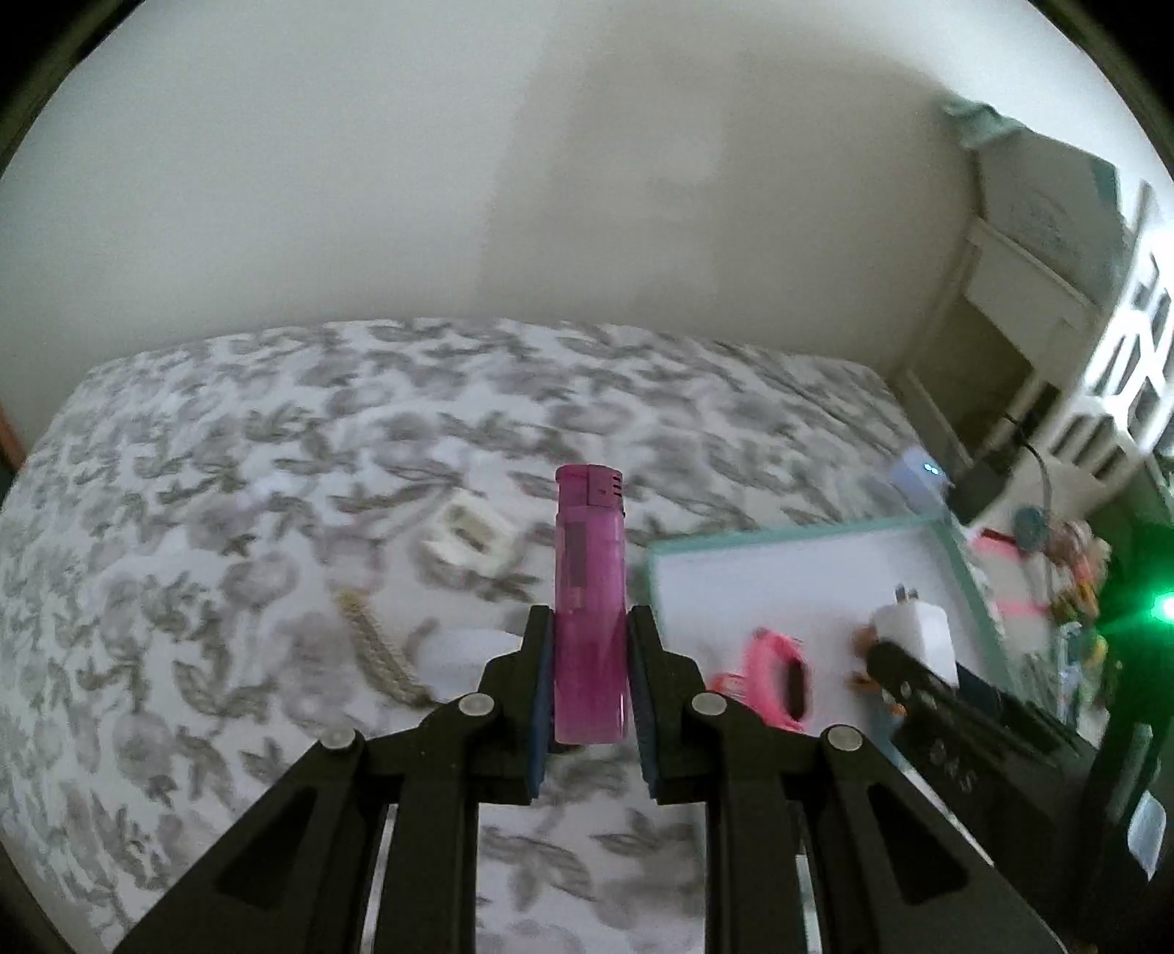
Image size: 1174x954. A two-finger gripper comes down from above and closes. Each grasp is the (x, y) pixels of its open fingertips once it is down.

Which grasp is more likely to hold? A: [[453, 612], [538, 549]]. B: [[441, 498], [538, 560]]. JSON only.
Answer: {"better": "B", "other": "slips"}

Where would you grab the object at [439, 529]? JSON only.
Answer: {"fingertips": [[417, 558], [528, 534]]}

